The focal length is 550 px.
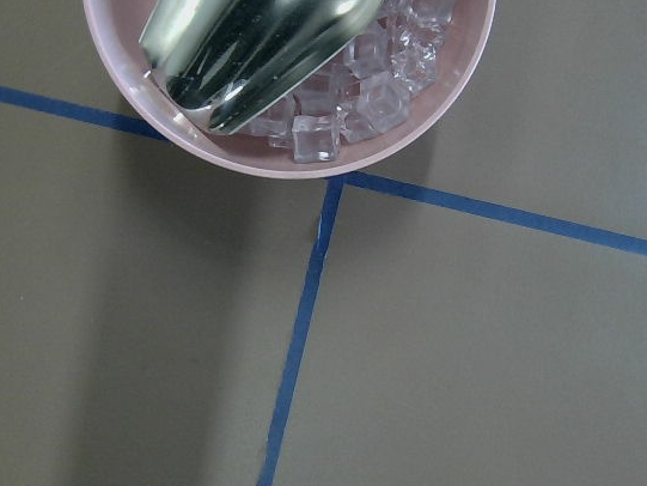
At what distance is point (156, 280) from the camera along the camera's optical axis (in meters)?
0.360

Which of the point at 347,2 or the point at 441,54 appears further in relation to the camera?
the point at 441,54

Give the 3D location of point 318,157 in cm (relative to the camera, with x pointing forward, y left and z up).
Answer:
(31.2, 0.3, 4.8)

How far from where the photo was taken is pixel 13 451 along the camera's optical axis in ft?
1.189

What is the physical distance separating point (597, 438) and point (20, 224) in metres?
0.404

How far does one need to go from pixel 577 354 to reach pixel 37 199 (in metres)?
0.367

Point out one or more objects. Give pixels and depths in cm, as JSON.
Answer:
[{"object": "metal scoop", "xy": [270, 11], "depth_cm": 28.1}]

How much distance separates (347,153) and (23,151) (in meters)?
0.212

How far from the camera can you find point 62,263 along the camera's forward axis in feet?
1.176

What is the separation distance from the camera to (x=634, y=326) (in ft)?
1.212

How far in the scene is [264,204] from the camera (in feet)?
1.181

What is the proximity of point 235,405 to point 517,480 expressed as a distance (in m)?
0.194

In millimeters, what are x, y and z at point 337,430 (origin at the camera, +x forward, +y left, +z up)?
(367, -9, -123)

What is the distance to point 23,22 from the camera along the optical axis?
352 millimetres

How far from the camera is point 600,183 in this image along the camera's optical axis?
0.365m

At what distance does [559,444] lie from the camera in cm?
37.1

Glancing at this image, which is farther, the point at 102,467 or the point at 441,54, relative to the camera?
the point at 102,467
